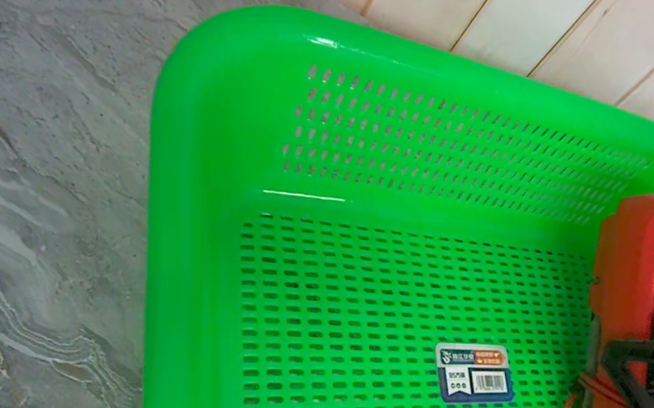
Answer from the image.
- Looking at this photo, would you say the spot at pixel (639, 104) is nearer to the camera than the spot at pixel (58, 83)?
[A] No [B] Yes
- A
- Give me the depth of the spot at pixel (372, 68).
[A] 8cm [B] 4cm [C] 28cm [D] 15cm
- C
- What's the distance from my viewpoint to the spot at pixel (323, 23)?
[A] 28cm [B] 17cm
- A
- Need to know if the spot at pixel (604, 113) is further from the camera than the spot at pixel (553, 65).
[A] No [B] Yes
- A
